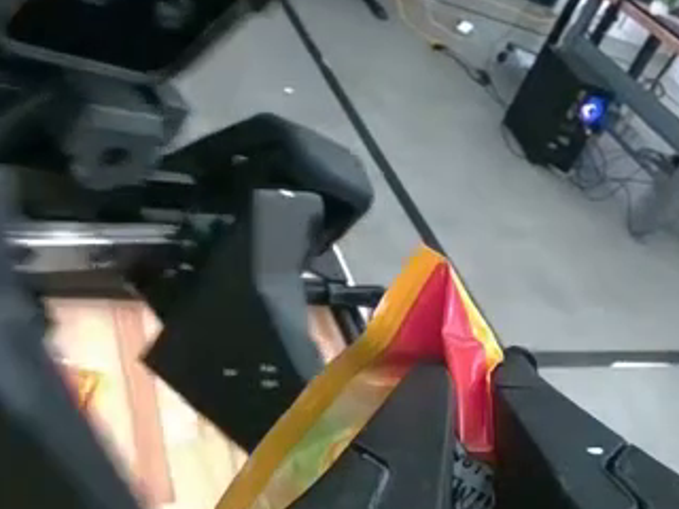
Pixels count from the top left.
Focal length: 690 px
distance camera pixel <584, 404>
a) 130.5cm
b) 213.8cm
b)
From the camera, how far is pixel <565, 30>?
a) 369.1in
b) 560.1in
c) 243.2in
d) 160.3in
d)
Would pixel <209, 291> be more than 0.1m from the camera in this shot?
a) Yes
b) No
a)
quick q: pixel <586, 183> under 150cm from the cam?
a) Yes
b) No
b)
